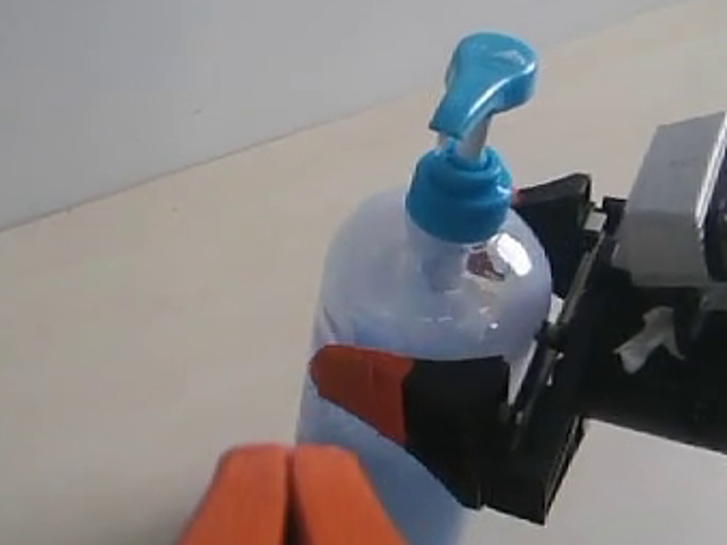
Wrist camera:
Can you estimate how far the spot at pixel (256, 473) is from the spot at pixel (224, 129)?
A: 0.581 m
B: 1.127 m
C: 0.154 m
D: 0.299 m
A
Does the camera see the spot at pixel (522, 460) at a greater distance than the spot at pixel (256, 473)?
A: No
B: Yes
B
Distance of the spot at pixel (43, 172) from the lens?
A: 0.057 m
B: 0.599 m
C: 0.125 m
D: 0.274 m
B
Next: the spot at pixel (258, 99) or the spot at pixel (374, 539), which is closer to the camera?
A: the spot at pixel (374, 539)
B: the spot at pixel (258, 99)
A
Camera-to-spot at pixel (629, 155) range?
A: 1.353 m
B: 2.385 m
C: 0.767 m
C
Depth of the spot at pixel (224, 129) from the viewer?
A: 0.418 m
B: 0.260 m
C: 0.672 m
C
